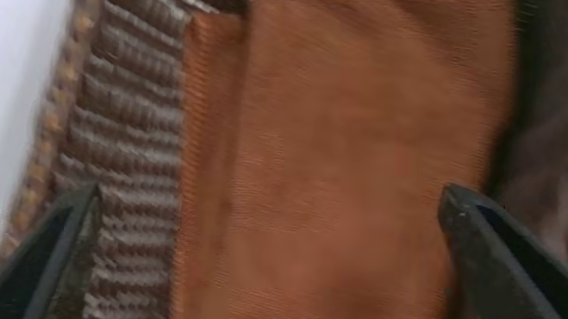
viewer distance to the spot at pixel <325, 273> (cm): 24.1
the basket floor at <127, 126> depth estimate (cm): 24.8
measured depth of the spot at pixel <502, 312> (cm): 10.9
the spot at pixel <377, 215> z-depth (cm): 23.6
